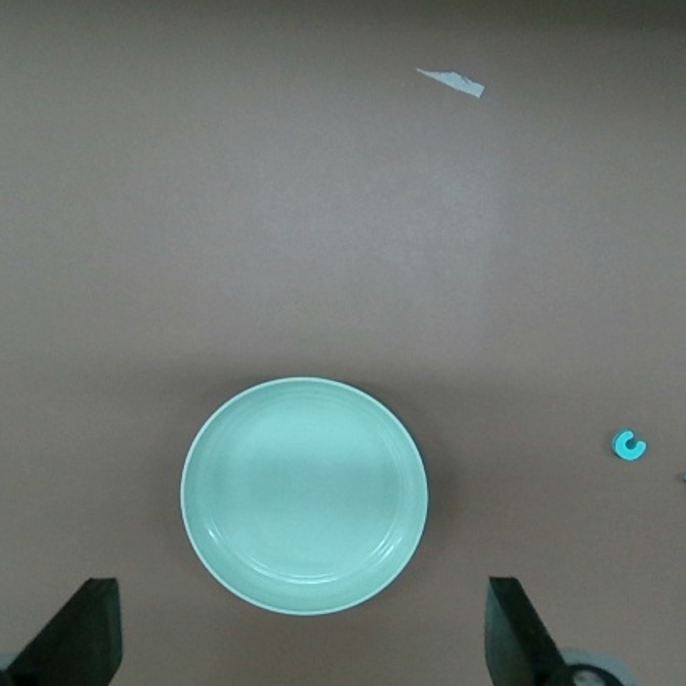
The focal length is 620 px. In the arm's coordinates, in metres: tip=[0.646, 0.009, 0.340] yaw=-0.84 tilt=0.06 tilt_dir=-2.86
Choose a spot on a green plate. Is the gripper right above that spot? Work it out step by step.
Green plate: pixel (303, 494)
Going straight down, the gripper lands at: (342, 373)
Offset right in the picture ≈ -0.035 m
Offset up in the picture ≈ -0.100 m
Picture right, in the arm's axes = (cos(yaw), sin(yaw)) = (cos(-0.84), sin(-0.84)) = (0.667, -0.745)
Picture up, in the arm's axes = (-sin(yaw), cos(yaw)) = (0.745, 0.667)
Move = offset right × picture right + offset up × picture up = -0.035 × (0.667, -0.745) + (-0.100) × (0.745, 0.667) = (-0.098, -0.041) m
New position = tip + move = (0.646, 0.009) + (-0.098, -0.041) = (0.548, -0.032) m
Length of the move = √((-0.098)² + (-0.041)²) = 0.106 m
Lined up (within 0.02 m)? 0.106 ≥ 0.02, so no
